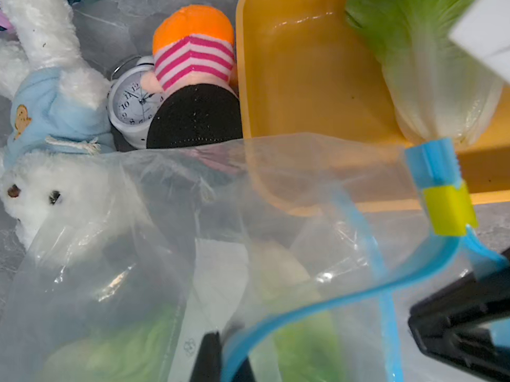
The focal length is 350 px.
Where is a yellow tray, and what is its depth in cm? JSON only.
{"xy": [309, 71], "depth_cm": 40.6}
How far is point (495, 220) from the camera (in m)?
0.320
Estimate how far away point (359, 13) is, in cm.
34.5
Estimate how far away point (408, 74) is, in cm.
30.5
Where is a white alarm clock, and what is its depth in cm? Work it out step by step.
Location: (134, 105)
Edge pixels: (127, 141), (143, 56)
Size in pixels = √((143 - 127)² + (141 - 56)²) = 86 px
Actual size ≈ 10.0 cm
Distance from the camera = focal length · actual size / size in pixels = 350 · 10.0 / 86 = 40.7 cm
